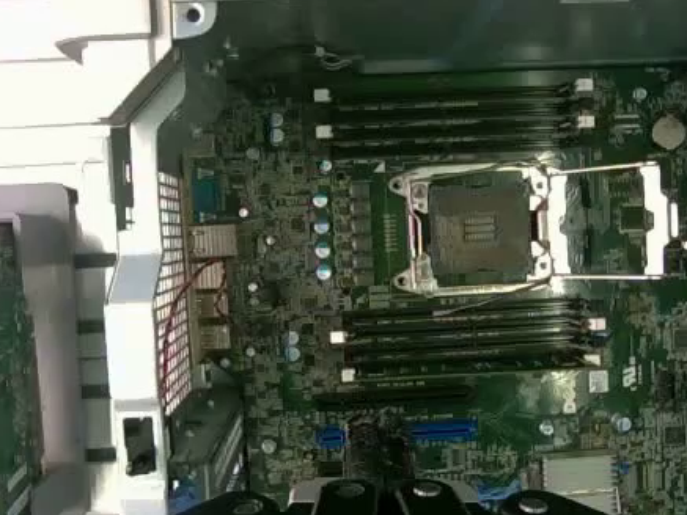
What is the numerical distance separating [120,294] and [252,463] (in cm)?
19.0

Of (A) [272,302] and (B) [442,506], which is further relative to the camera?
(A) [272,302]

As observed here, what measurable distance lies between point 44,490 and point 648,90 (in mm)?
415

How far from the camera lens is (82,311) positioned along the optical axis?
375mm

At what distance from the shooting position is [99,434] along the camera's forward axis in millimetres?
379

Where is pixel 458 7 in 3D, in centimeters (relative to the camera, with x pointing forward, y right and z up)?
(23.7, 4.4, 9.7)

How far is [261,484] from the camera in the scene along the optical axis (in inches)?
14.35

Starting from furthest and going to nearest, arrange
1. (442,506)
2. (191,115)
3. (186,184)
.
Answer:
(186,184) > (191,115) > (442,506)

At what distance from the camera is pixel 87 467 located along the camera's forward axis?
1.243 ft

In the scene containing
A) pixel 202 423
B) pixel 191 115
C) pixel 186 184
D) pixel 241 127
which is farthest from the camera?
pixel 241 127

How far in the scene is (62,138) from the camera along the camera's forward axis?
37.0cm

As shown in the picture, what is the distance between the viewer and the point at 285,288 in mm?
360

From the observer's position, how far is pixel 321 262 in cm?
35.9

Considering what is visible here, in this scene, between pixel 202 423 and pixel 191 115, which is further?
pixel 202 423

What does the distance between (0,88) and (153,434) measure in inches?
10.44

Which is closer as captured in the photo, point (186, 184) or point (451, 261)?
point (186, 184)

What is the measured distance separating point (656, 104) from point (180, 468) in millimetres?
325

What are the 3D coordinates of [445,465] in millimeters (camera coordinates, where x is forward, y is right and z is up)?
(364, 60, -123)

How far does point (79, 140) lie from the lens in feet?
1.22

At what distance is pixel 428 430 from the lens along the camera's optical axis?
36.3cm

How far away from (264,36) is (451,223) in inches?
6.03

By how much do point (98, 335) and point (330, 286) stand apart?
0.479ft

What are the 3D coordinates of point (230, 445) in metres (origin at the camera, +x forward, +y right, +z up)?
(0.312, -0.057, -0.094)
